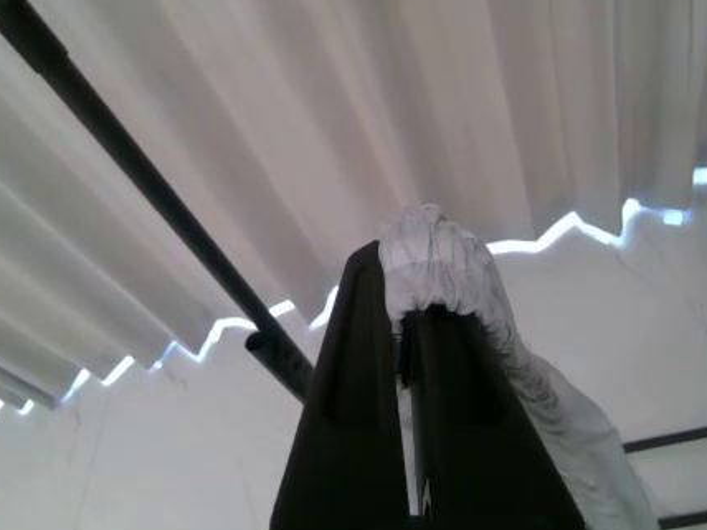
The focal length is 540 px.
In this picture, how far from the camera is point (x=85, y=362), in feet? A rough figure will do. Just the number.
5
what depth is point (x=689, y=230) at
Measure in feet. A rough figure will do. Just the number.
4
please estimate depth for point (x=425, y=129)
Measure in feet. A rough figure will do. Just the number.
4
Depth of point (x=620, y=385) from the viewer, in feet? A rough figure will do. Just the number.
4
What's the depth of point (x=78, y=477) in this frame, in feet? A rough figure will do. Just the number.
5
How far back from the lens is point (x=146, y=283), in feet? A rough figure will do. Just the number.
5
